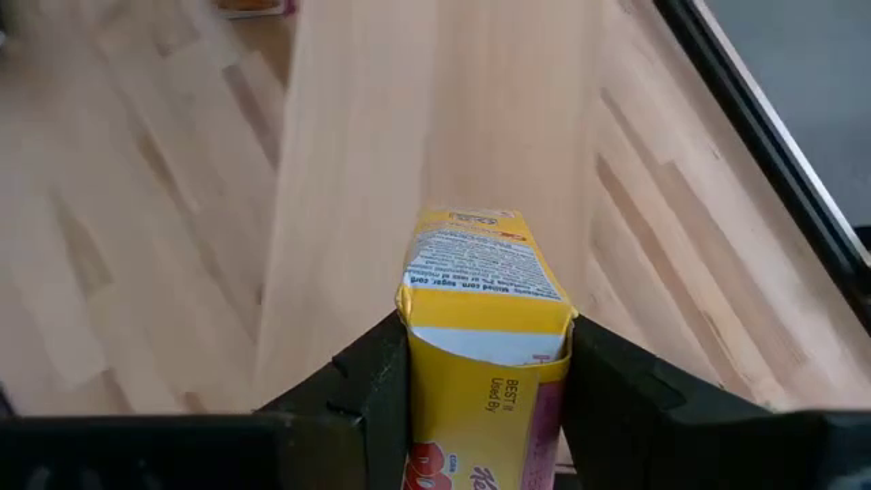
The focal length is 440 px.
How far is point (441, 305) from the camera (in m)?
0.086
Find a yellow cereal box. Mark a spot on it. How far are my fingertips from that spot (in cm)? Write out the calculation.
Where the fingertips would meet: at (486, 321), depth ≈ 10.9 cm
Yellow cereal box: at (487, 312), depth ≈ 8.5 cm
Ahead = object depth − fingertip depth = 8.5 − 10.9 = -2.4 cm
Right of the fingertips ≈ -0.2 cm
Down from the fingertips ≈ -0.6 cm
Distance = √(ahead² + right² + down²) = √((-2.4)² + (-0.2)² + (-0.6)²) = 2.5 cm
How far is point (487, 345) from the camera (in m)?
0.083
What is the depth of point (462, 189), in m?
0.274
